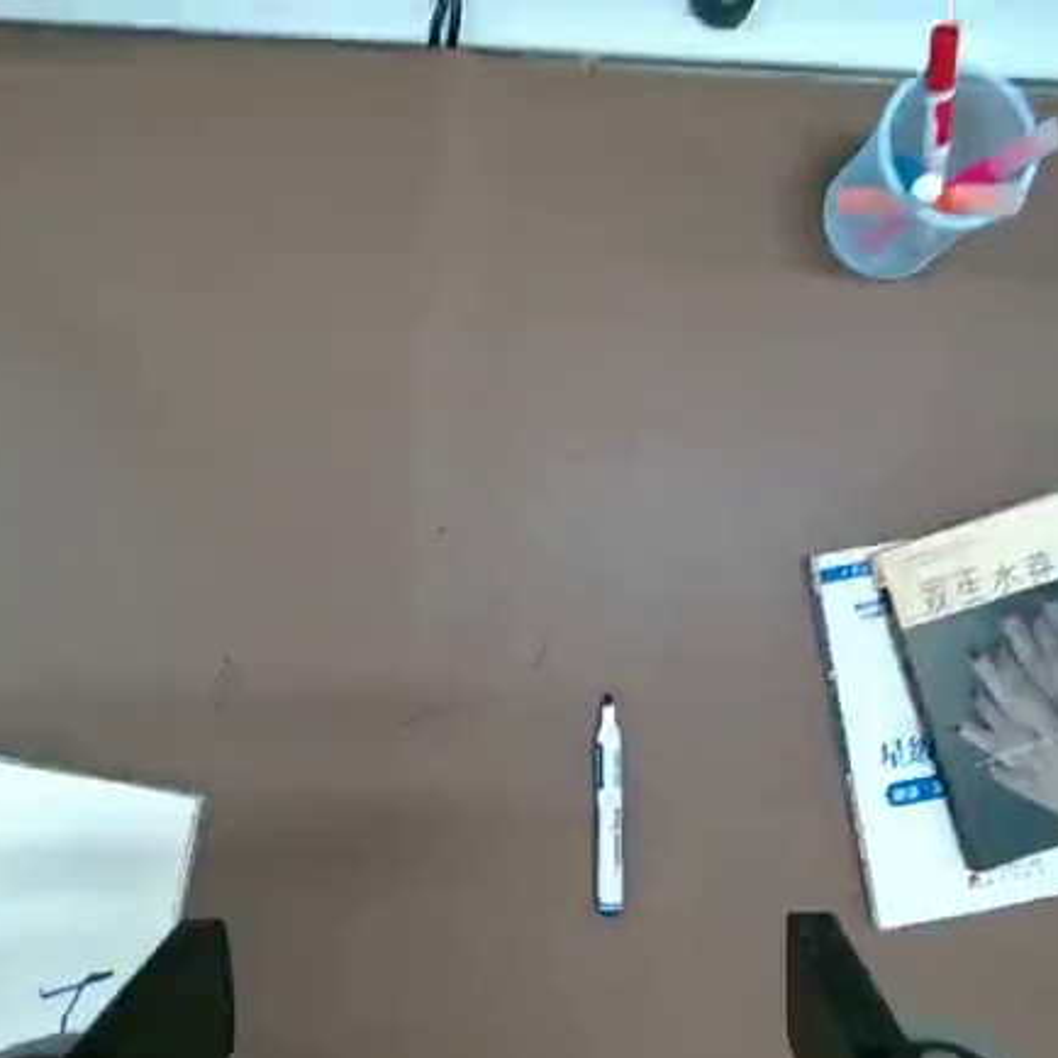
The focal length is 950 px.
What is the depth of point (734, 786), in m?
0.60
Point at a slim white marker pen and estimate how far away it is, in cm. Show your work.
Location: (605, 744)
Edges: (610, 695), (610, 915)
Apparent span = 915 - 695 = 220 px
Actual span ≈ 13.5 cm
Distance from the camera = focal length × actual span / apparent span = 950 × 13.5 / 220 = 58.3 cm
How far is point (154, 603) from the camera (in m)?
0.58
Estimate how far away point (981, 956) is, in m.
0.60
